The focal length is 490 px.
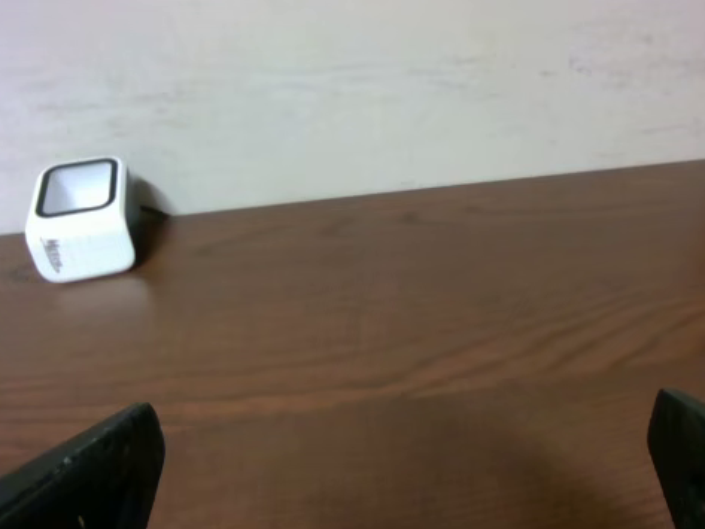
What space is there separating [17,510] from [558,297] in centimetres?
37.7

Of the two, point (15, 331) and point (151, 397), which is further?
point (15, 331)

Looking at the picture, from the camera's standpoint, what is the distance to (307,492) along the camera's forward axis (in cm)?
26.4

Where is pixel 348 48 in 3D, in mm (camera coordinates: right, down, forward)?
(-4, -231, 518)

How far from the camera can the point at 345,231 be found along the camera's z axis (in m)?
0.520

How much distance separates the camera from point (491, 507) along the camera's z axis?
241mm

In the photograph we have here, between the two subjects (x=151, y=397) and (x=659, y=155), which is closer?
(x=151, y=397)

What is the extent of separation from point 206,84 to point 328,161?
6.10 inches

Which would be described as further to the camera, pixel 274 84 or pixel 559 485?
pixel 274 84

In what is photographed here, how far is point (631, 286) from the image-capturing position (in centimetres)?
37.8

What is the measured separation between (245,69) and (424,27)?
19.6cm

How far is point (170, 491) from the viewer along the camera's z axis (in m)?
0.278

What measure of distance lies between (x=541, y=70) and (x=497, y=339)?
1.141 feet

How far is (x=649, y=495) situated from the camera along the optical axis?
0.232 m

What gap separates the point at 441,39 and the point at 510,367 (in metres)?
0.368

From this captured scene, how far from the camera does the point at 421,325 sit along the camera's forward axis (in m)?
0.371

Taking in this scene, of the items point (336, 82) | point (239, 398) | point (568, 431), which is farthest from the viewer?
point (336, 82)

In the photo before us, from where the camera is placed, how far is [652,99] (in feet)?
1.786

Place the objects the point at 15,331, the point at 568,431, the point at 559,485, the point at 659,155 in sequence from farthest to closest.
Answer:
1. the point at 659,155
2. the point at 15,331
3. the point at 568,431
4. the point at 559,485

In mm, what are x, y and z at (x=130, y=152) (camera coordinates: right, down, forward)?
(-251, -128, 574)

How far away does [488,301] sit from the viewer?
384mm

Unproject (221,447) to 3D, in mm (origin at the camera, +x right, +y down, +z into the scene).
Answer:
(-78, 110, 298)

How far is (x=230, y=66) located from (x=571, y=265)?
404mm
